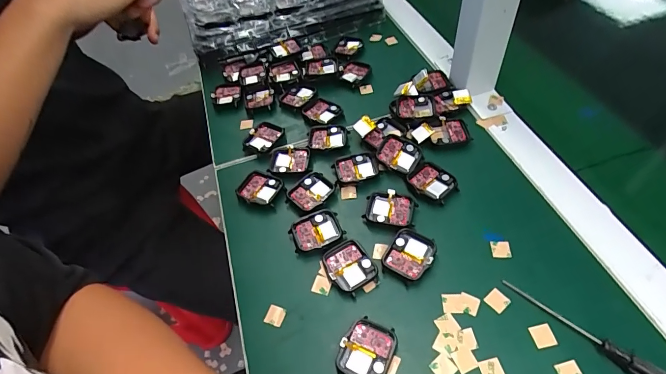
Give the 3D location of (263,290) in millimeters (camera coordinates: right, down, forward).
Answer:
(-61, 90, 330)

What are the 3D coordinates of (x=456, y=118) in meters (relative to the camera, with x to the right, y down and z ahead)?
(0.138, -0.077, 0.425)

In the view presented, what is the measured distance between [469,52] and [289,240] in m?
0.277

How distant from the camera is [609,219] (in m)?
0.346

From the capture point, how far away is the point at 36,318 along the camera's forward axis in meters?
0.250

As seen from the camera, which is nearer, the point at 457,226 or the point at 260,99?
the point at 457,226

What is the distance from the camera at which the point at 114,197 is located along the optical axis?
1.940ft

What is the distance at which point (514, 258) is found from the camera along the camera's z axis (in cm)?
32.5

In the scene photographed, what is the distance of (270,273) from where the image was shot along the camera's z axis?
341 mm

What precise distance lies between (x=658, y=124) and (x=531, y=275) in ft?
2.009

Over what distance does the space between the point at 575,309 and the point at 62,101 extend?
65.1 cm

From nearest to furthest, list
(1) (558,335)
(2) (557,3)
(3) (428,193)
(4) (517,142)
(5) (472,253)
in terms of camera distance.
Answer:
1. (1) (558,335)
2. (5) (472,253)
3. (3) (428,193)
4. (4) (517,142)
5. (2) (557,3)

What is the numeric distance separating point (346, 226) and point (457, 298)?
0.118 m

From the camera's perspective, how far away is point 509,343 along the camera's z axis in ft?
0.932

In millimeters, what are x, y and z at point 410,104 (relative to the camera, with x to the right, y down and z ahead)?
(88, -93, 431)

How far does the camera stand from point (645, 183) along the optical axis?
0.794m

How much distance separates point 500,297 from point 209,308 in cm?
45.8

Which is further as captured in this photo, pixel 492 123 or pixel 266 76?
pixel 266 76

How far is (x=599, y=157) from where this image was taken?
0.774 metres

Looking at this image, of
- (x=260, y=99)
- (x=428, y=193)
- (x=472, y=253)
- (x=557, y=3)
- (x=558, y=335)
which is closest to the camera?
(x=558, y=335)

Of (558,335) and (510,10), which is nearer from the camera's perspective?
(558,335)

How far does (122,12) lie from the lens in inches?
17.18

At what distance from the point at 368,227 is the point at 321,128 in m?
0.139
